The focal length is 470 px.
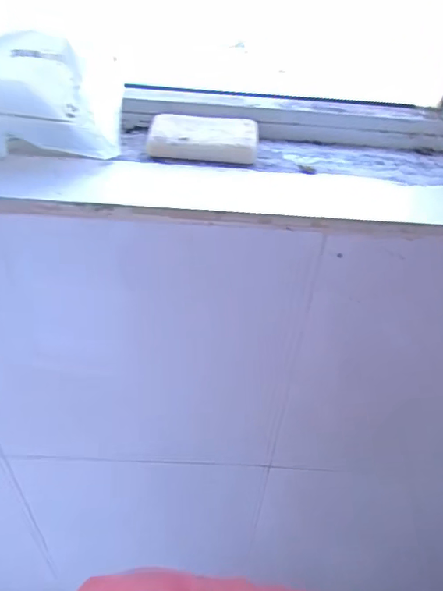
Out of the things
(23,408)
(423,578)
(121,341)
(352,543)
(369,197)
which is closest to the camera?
(369,197)

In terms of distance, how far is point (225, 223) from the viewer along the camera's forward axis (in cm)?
31.9

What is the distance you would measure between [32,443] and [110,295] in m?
0.46

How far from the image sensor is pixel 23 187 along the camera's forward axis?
32.9 centimetres

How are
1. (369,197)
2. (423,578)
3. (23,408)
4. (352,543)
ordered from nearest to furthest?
(369,197)
(423,578)
(352,543)
(23,408)

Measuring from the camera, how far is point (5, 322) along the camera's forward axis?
3.998 ft

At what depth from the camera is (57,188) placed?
33.0cm

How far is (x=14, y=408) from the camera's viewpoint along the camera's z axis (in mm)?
1251

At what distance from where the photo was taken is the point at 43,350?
1.30 m

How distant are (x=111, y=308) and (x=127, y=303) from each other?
1.90 inches

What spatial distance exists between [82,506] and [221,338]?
2.121 feet

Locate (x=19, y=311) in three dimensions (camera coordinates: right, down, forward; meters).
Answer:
(-0.539, 0.043, 1.243)

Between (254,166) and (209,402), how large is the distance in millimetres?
1107

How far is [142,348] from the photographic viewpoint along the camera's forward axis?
4.706 ft

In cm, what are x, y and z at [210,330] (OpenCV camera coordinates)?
(-3.3, 10.7, 143.9)

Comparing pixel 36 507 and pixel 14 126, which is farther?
pixel 36 507

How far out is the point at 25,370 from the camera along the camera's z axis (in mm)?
1272

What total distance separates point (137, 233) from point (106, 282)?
17.3 centimetres

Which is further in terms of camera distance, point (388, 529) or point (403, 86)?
point (388, 529)

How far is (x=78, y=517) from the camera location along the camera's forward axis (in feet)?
4.55

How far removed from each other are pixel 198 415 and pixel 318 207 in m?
1.17

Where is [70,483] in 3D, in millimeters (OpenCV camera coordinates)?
(-450, 560, 1388)

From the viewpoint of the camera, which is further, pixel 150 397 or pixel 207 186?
pixel 150 397
